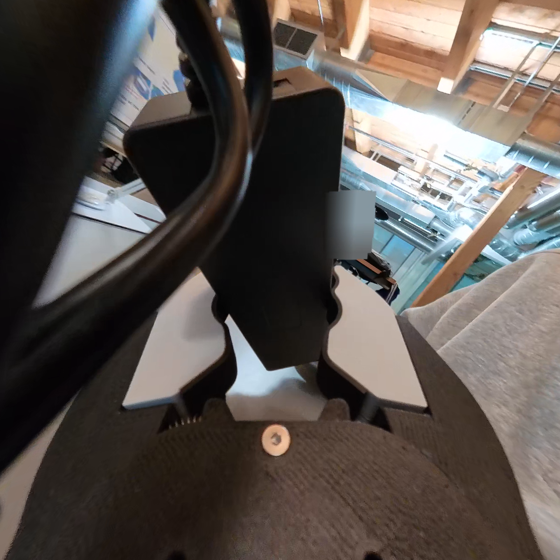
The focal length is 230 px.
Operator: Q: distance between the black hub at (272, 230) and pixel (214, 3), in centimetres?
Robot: around 631.2 centimetres
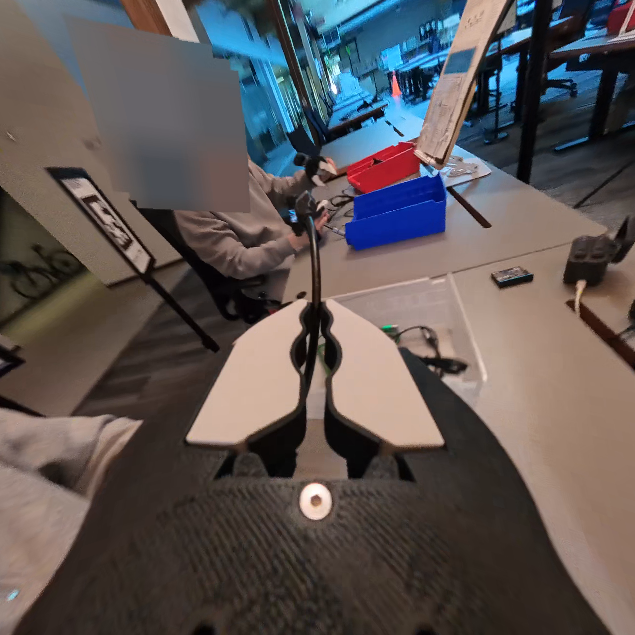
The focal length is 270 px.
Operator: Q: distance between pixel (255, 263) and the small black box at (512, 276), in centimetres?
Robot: around 76.9 centimetres
